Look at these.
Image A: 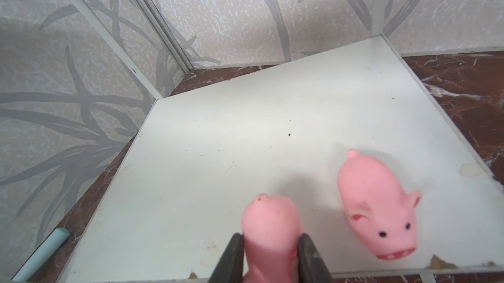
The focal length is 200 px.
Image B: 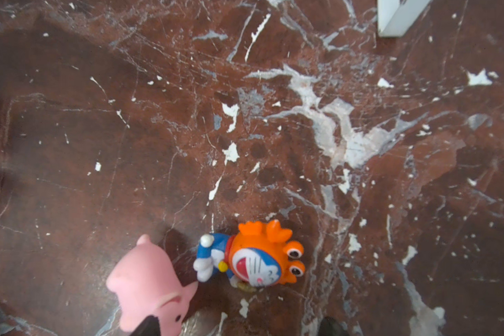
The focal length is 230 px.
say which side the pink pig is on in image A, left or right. right
